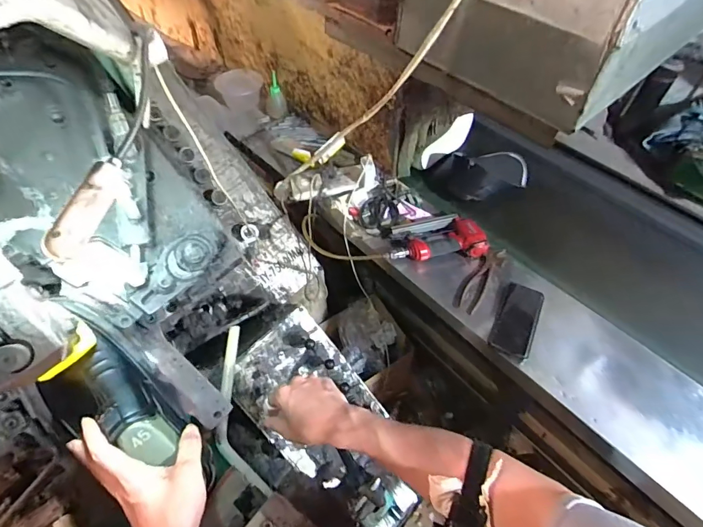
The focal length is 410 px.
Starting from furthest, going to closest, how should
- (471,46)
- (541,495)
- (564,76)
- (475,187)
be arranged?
(475,187), (471,46), (564,76), (541,495)

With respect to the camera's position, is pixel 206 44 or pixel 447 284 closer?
pixel 447 284

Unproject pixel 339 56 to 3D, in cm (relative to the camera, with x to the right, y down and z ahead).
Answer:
(-2.5, -44.2, 87.9)

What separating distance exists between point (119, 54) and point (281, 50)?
29.43 inches

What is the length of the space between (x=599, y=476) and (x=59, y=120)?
1.191 meters

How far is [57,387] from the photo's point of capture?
0.423 m

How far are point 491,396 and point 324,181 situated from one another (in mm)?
724

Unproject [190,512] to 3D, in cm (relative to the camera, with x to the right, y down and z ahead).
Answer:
(-15.2, 23.4, 38.7)

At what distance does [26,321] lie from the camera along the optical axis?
282 mm

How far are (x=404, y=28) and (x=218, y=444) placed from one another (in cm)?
73.9

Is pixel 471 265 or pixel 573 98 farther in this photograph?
pixel 471 265

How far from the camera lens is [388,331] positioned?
112.9 centimetres

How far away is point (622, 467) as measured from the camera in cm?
62.8

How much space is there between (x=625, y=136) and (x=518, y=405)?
0.665m

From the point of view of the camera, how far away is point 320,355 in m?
0.765

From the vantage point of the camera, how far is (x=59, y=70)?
1.466 feet

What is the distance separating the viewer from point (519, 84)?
63.9 cm

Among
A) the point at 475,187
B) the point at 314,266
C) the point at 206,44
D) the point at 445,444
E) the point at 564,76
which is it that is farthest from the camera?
the point at 206,44

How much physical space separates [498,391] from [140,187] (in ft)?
3.215

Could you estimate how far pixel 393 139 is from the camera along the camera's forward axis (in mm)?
898

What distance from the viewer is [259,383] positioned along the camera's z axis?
733 mm

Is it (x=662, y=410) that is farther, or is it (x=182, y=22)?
(x=182, y=22)

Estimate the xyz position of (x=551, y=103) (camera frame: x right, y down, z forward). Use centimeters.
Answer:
(29.7, -23.8, 61.1)
